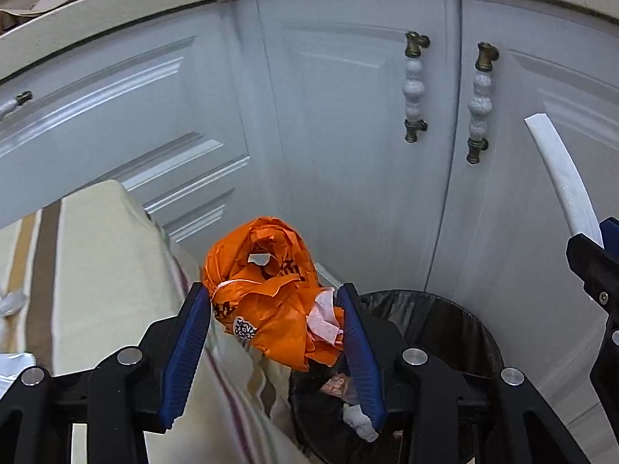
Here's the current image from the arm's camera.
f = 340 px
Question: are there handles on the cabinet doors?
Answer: Yes, there are.

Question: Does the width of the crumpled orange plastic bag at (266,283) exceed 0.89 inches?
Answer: yes

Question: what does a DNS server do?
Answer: Translates domain names into IP addresses.

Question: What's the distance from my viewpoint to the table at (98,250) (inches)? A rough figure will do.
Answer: 10 inches

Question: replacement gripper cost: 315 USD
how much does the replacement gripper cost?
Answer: The replacement gripper costs 315 USD.

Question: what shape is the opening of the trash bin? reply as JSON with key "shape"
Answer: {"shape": "round"}

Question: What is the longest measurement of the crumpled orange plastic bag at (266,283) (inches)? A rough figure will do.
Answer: 2 inches

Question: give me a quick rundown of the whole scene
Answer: A black two-fingered gripper is holding a crumpled orange wrapper near an open bin with a black liner. A table with a striped cloth is on the left, and pale panelled cabinets fill the background. Part of another black gripper-like device with a white strip shows at the right edge.

